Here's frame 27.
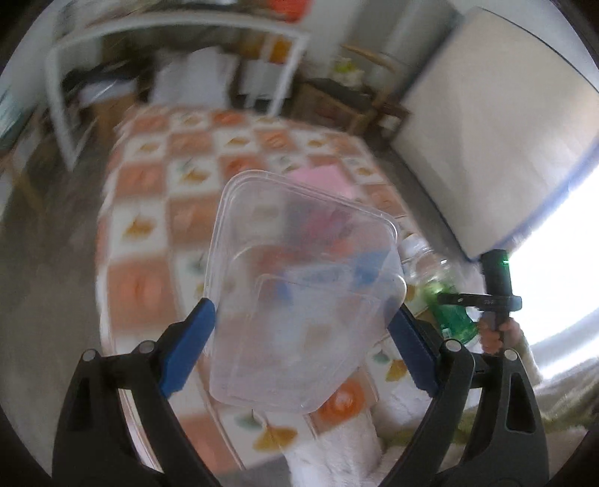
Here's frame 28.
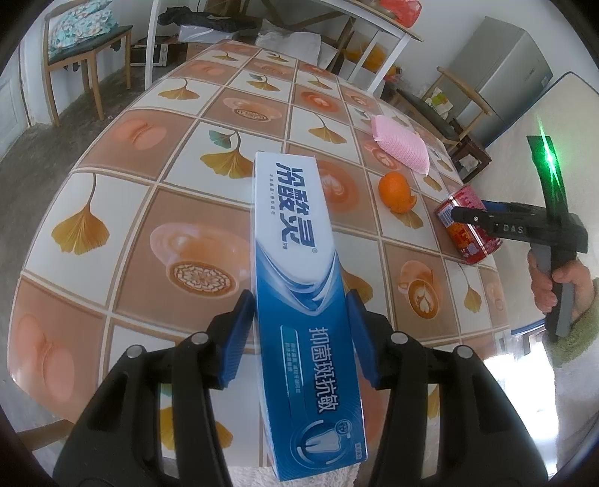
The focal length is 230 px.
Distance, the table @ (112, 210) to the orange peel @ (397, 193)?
25.6 centimetres
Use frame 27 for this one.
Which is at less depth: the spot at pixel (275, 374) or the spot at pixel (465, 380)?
The spot at pixel (465, 380)
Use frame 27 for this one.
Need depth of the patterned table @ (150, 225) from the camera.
27.6 centimetres
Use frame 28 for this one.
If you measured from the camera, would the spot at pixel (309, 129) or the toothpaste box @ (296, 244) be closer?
The toothpaste box @ (296, 244)
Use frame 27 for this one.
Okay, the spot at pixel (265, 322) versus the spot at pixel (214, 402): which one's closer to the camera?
The spot at pixel (265, 322)
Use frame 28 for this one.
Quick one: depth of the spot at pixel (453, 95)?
141.2 centimetres
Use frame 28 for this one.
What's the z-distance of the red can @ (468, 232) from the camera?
22.8 centimetres
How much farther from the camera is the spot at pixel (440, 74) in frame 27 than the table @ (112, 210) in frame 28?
118.2 centimetres
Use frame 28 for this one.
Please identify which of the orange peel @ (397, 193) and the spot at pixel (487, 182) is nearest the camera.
The orange peel @ (397, 193)
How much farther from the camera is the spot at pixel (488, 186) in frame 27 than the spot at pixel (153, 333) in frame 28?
109.4 centimetres
